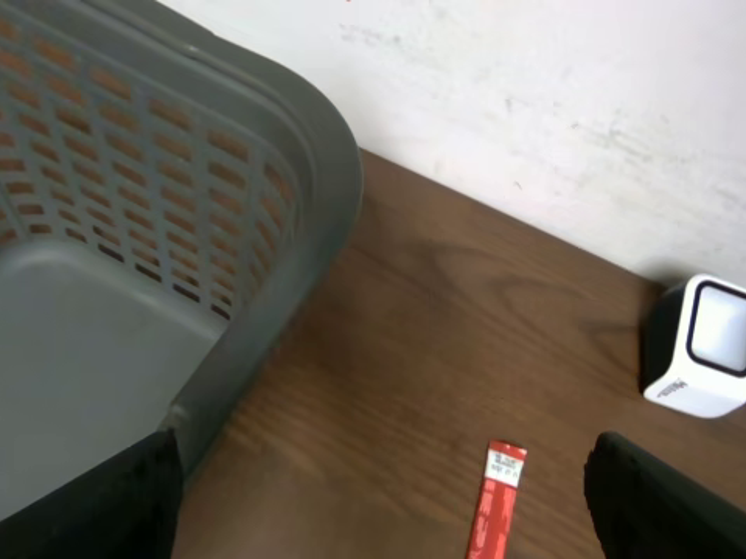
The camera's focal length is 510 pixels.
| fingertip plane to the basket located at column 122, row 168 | 25.3 centimeters |
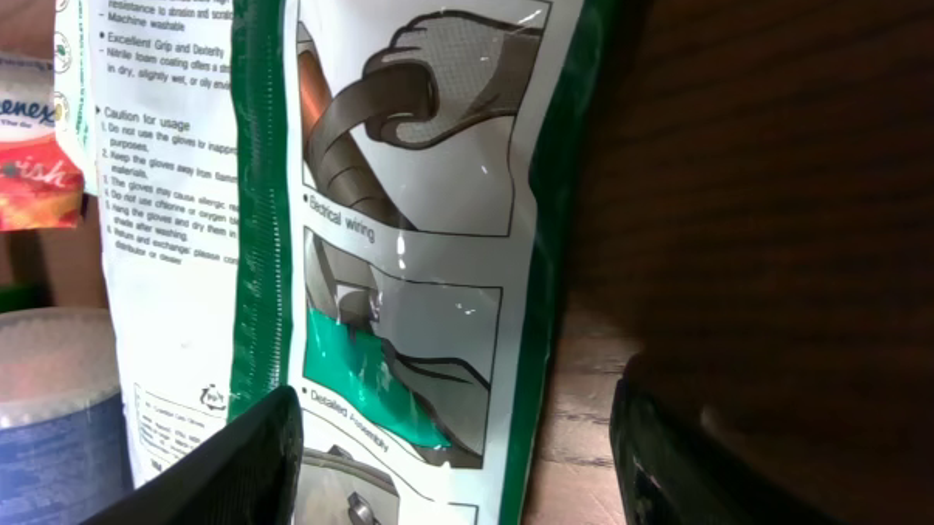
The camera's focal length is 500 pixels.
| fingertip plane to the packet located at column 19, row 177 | 12.1 centimeters |
